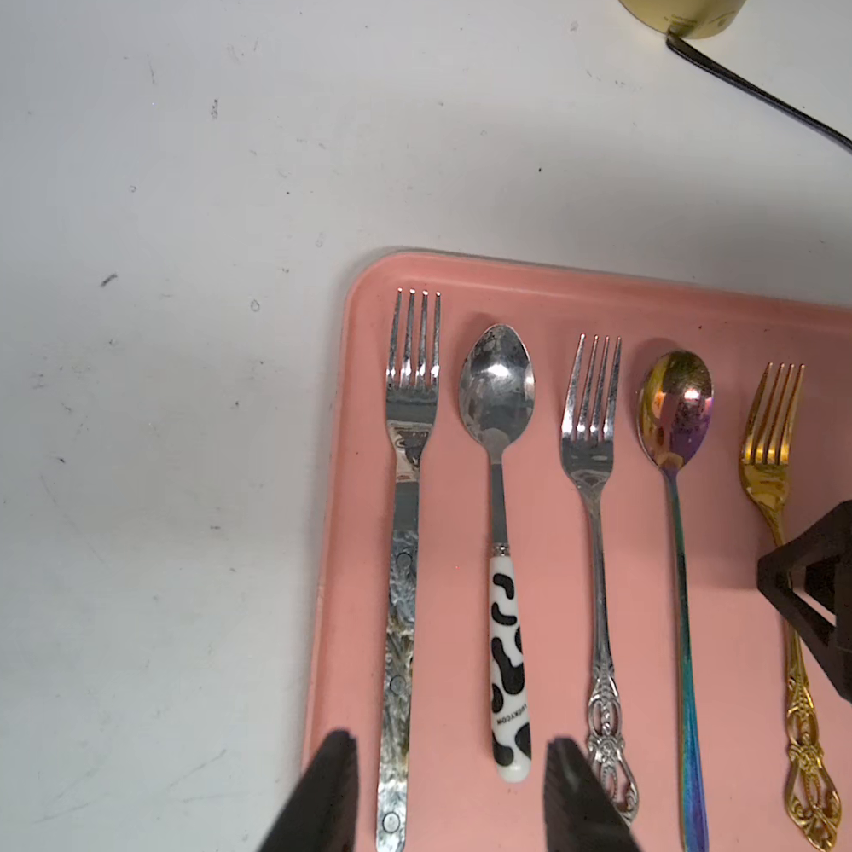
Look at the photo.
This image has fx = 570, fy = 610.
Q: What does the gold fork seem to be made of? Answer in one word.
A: Metal
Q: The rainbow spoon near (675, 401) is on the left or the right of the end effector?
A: right
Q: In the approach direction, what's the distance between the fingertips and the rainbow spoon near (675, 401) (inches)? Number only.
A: 7.4
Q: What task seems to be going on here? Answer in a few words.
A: Arranging cutlery on a tray
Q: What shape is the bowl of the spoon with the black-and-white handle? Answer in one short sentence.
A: It is oval, narrowing to a soft point at the tip.
